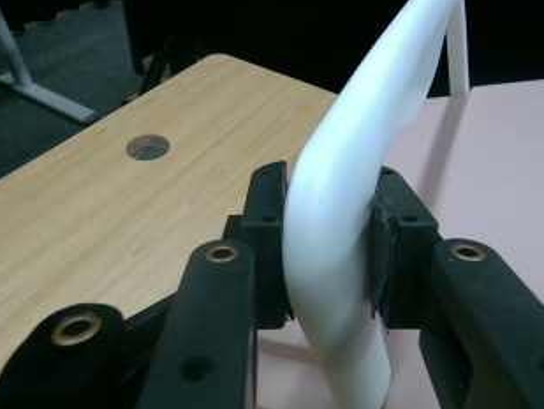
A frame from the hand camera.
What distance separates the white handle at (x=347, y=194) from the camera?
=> 3.4 in
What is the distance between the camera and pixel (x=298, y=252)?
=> 3.3 in
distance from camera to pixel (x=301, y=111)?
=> 21.1 in
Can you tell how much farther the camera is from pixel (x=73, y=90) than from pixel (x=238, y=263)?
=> 63.9 in
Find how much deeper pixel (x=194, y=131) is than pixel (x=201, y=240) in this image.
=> 4.6 in
